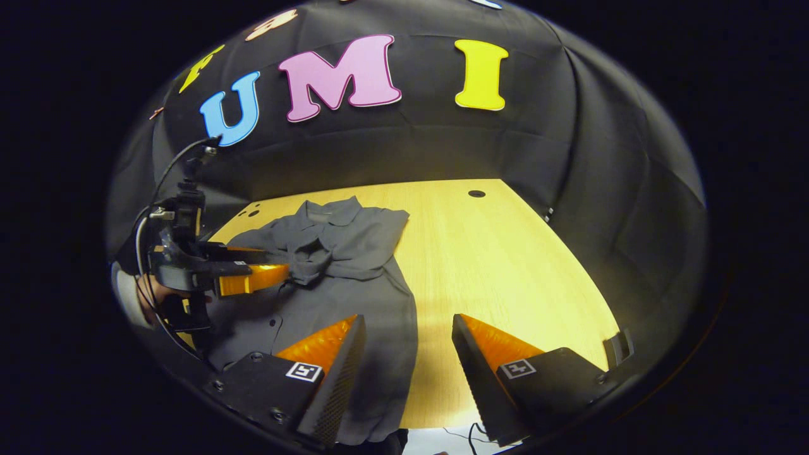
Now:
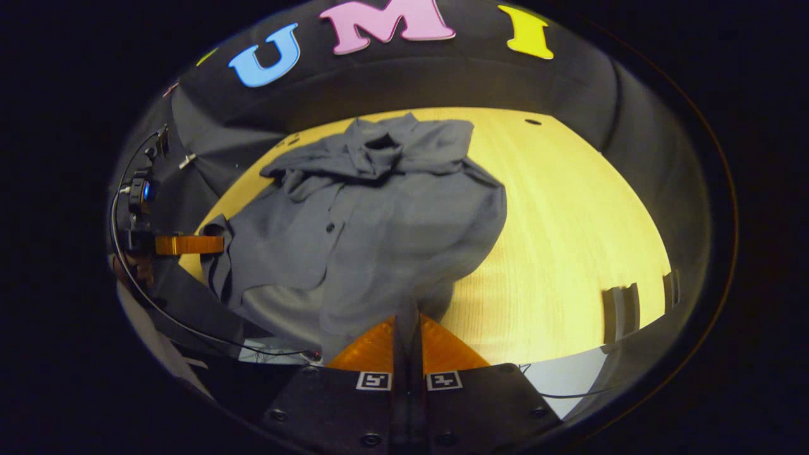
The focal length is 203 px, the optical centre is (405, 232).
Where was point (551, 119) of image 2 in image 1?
[498, 184]
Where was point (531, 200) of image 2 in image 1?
[447, 304]
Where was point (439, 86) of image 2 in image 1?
[385, 162]
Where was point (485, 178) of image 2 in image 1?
[400, 286]
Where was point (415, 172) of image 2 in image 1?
[342, 278]
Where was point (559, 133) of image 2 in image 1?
[503, 202]
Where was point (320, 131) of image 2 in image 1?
[277, 205]
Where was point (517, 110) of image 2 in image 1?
[463, 179]
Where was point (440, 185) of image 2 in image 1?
[363, 291]
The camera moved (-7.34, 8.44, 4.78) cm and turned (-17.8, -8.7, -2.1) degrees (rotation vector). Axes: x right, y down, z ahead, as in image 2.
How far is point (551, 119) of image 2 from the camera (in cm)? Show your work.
In image 1: (498, 184)
Lens distortion: too large to triangulate
Depth ≈ 46.8 cm
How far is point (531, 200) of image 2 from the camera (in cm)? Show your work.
In image 1: (447, 304)
Lens distortion: too large to triangulate
Depth ≈ 24.1 cm
